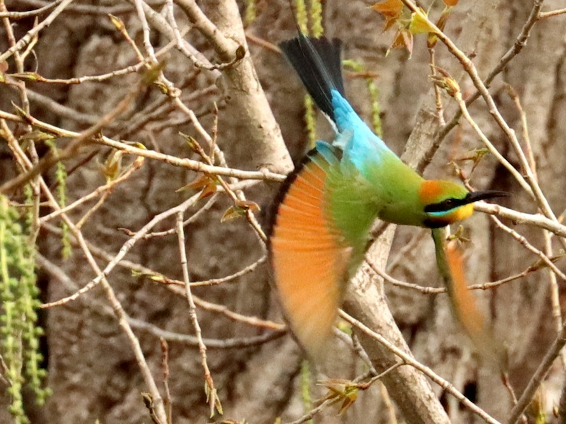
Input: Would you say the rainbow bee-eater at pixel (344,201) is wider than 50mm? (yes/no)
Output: yes
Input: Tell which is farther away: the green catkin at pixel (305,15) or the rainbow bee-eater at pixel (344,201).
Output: the green catkin
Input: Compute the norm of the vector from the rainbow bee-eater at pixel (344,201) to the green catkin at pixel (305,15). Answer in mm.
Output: about 199mm
